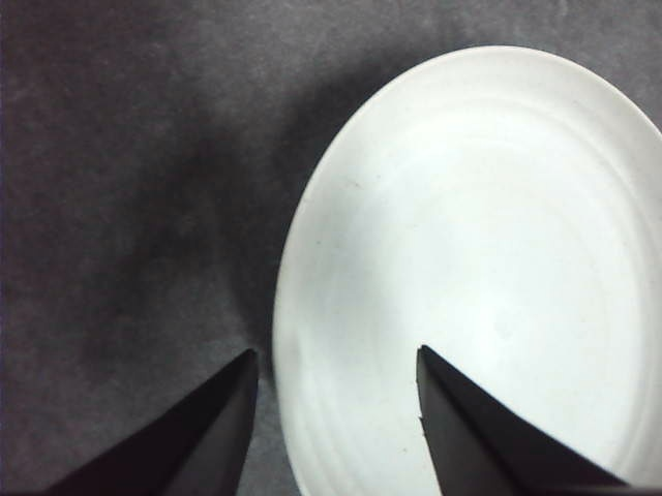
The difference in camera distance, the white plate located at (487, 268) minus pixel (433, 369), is 8.8 cm.
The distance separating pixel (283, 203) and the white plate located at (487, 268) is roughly 8.8 cm.
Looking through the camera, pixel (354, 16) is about 19.2 cm away.
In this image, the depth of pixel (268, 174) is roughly 17.6 cm.
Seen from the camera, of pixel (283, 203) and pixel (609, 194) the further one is pixel (609, 194).
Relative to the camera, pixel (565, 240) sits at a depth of 20.8 cm.
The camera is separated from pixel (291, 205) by 17.8 cm.
